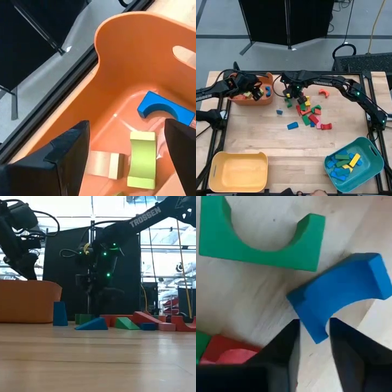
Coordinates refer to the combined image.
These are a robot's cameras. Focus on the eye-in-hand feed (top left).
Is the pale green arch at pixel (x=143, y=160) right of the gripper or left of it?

right

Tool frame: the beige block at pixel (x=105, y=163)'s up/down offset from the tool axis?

8.7 cm down

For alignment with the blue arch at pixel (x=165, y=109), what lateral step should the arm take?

5.9 cm right

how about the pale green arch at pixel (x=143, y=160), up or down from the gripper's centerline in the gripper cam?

down

